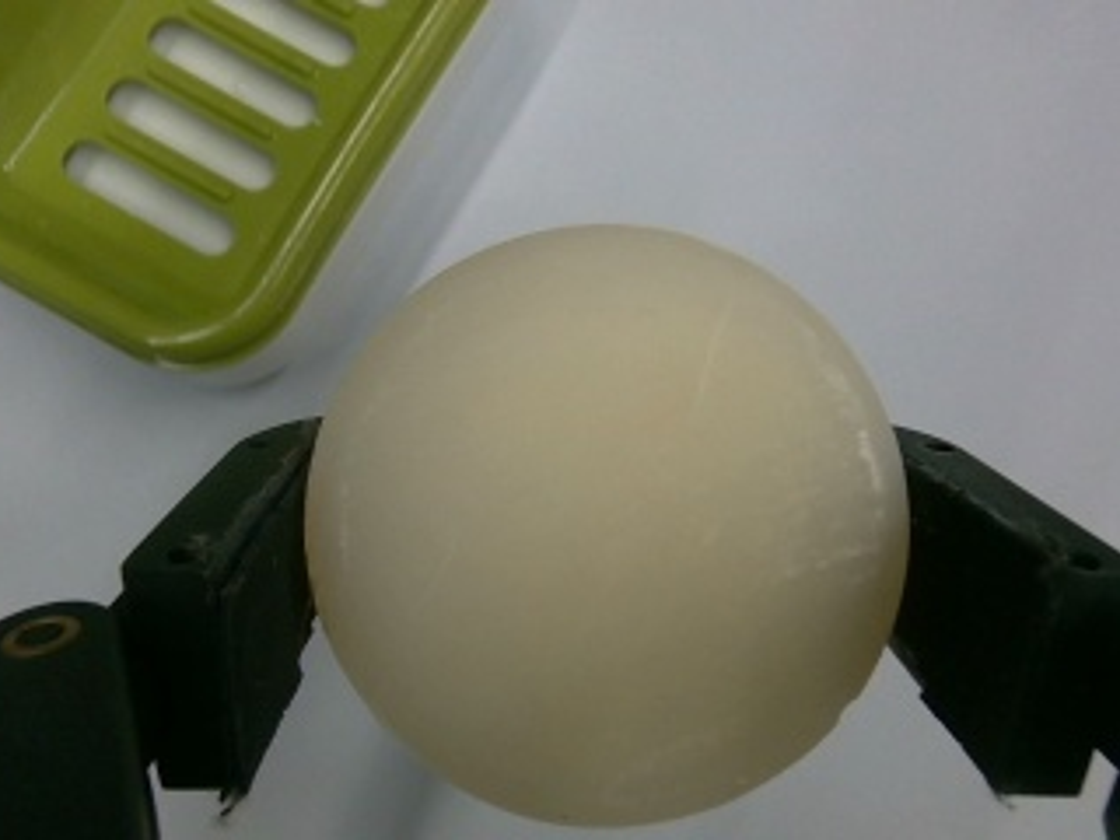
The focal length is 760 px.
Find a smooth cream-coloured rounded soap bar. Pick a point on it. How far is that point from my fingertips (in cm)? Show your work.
Where the fingertips would meet: pixel (586, 470), depth ~ 11.4 cm
Smooth cream-coloured rounded soap bar: pixel (607, 509), depth ~ 7.3 cm
Forward = object depth - fingertip depth = 7.3 - 11.4 = -4.1 cm
Right of the fingertips ~ -0.1 cm
Down from the fingertips ~ 0.1 cm
Total distance = sqrt(forward**2 + right**2 + down**2) = sqrt((-4.1)**2 + (-0.1)**2 + 0.1**2) = 4.1 cm
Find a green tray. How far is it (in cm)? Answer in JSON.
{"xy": [131, 148], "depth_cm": 17.1}
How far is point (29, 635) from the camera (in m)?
0.065
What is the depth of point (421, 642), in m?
0.075
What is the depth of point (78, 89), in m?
0.169
